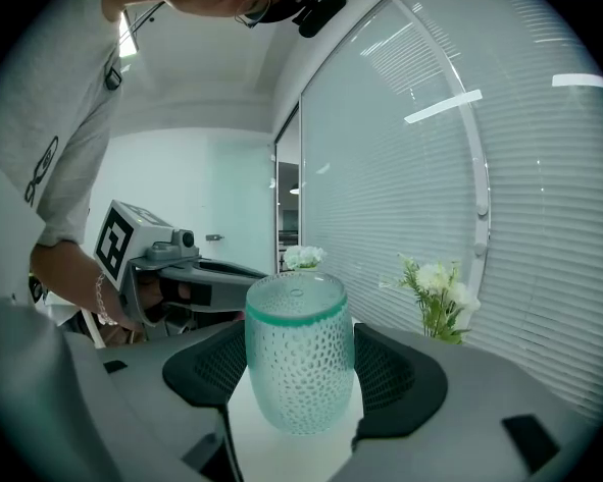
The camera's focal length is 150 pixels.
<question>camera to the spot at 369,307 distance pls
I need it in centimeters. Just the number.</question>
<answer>60.9</answer>
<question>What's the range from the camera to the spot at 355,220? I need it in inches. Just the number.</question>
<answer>27.2</answer>
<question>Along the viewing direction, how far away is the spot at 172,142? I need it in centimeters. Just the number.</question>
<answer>146.6</answer>
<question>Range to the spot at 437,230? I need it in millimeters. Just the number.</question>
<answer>367</answer>
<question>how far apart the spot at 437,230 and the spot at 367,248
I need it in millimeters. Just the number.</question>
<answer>293</answer>
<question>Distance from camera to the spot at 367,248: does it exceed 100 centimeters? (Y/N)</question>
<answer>N</answer>
